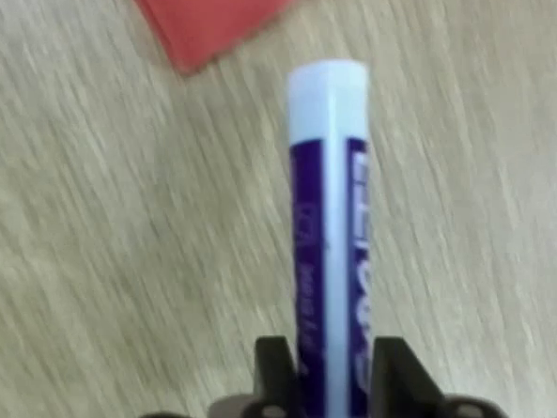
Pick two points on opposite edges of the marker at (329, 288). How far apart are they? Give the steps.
Physical size ≈ 1.6 cm
Edge pixels: (295, 289), (370, 287)
Size in the image = sqrt((370 - 295)^2 + (289 - 287)^2) = 75 px
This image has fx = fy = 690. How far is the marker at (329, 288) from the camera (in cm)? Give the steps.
Depth = focal length * physical size / size in the image = 690 * 1.6 / 75 = 14.7 cm
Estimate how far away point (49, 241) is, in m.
0.171
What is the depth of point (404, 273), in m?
0.190
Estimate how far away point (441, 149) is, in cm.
18.1
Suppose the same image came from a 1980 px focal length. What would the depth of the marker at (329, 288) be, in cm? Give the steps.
Depth = focal length * physical size / size in the image = 1980 * 1.6 / 75 = 42.2 cm
